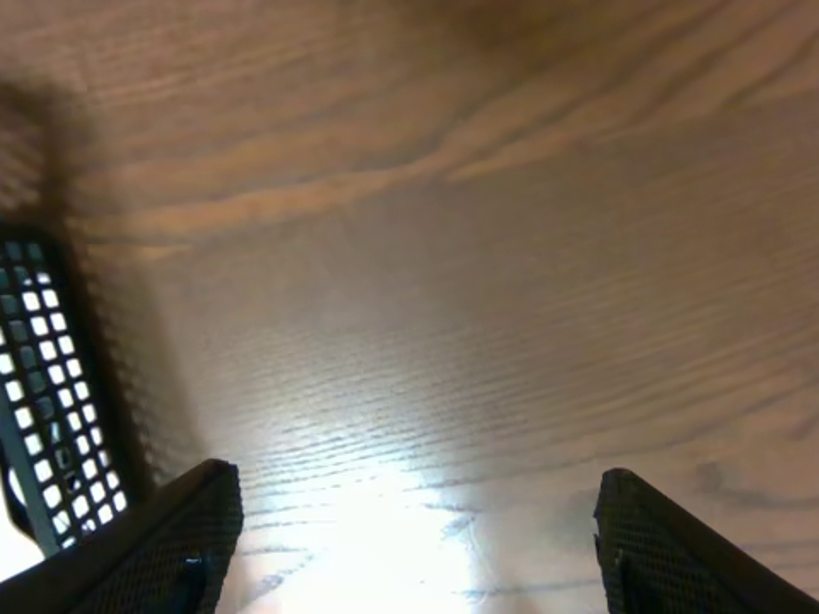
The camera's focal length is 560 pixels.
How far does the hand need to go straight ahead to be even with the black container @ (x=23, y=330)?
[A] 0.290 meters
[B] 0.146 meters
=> [B]
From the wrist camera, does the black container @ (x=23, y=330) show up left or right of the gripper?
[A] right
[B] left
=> [B]
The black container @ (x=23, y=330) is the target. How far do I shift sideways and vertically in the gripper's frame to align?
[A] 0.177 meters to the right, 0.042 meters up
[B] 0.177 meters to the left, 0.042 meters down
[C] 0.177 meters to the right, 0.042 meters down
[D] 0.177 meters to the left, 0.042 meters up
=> [B]
